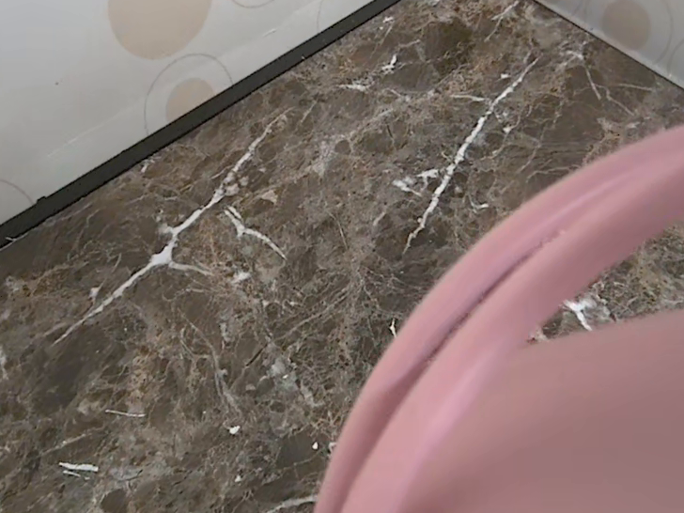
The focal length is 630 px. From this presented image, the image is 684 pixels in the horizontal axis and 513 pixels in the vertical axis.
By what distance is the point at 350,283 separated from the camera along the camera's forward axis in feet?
1.654

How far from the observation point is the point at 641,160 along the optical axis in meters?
0.075

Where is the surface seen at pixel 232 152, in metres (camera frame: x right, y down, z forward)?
(-0.101, -0.089, 0.570)

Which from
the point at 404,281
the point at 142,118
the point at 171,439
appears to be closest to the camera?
the point at 171,439

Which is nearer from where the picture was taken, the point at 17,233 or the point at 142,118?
the point at 17,233

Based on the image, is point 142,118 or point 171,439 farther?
point 142,118

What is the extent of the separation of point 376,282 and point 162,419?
0.187m

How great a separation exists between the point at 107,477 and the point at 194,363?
0.297 feet

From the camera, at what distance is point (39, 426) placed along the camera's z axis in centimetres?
43.3

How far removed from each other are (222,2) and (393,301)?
31.2 centimetres

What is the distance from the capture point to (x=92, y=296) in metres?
0.486

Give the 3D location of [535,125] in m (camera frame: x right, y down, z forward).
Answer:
(0.184, -0.118, 0.606)

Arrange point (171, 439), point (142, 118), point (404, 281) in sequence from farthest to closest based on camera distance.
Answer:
point (142, 118), point (404, 281), point (171, 439)

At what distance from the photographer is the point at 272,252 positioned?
0.517 metres

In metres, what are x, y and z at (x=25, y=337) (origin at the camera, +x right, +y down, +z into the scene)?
(-0.236, 0.056, 0.466)

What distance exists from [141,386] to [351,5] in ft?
1.544

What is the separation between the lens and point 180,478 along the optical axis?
419 mm

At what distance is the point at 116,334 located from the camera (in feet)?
1.545

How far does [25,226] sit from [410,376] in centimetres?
53.5

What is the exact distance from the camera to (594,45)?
2.205 ft

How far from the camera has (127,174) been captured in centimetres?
55.3

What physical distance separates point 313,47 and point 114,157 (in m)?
0.239
